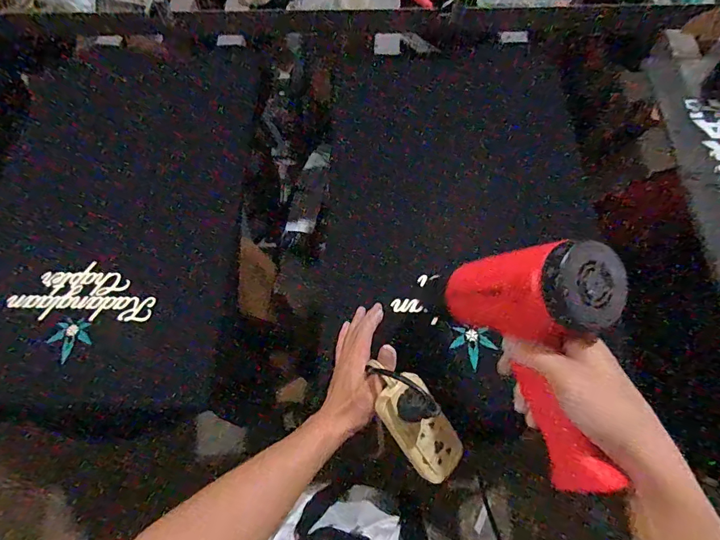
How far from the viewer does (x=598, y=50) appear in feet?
2.552

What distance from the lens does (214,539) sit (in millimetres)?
395

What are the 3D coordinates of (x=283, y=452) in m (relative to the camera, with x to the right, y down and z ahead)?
(-0.084, 0.200, 0.455)

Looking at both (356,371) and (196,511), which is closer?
(196,511)

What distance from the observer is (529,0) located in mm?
830

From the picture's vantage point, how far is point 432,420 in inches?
17.93

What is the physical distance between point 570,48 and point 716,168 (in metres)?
0.338

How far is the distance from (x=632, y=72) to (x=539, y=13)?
21.4 centimetres

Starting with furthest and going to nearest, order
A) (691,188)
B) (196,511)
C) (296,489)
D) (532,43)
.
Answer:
(532,43), (691,188), (296,489), (196,511)

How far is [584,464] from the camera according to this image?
1.034ft

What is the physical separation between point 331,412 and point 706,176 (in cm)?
69.0

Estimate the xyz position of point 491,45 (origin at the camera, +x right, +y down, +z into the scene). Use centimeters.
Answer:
(26.3, -45.1, 83.7)

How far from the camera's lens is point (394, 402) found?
1.422ft

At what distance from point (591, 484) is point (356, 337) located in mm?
276

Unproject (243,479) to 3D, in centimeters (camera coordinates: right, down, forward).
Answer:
(-11.9, 21.5, 42.8)

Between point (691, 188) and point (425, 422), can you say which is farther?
point (691, 188)

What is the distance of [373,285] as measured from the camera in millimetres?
584

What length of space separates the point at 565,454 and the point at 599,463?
0.025 metres

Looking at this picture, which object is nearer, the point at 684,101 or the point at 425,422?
the point at 425,422

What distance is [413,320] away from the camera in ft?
1.901

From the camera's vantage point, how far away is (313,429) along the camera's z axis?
0.470 meters

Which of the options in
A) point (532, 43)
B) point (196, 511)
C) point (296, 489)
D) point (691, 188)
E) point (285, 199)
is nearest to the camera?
point (196, 511)

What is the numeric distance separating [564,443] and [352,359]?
23.6cm
